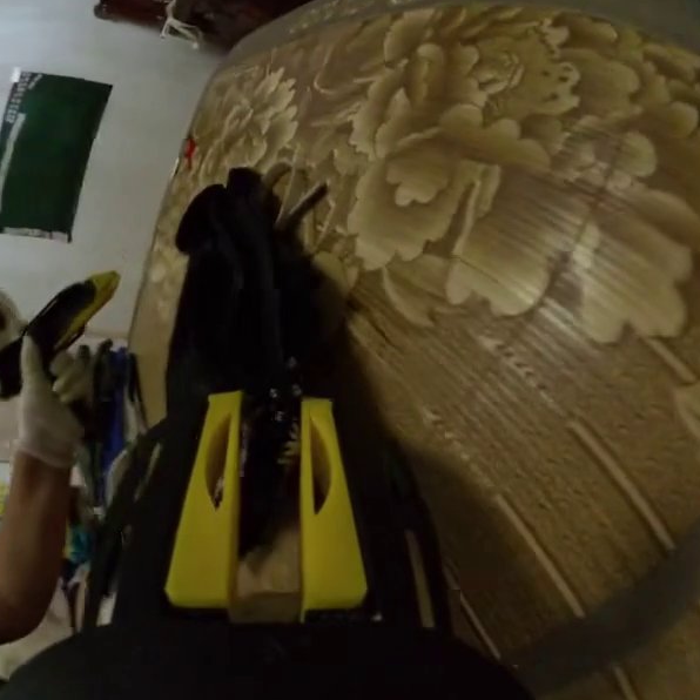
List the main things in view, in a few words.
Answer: yellow gripper jaws, patterned mat, black bundle, gloved hand, green panel
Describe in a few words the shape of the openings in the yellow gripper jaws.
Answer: narrow, curved half-ovals
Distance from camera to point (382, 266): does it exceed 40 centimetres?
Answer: Nope
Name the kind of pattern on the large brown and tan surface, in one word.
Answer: floral
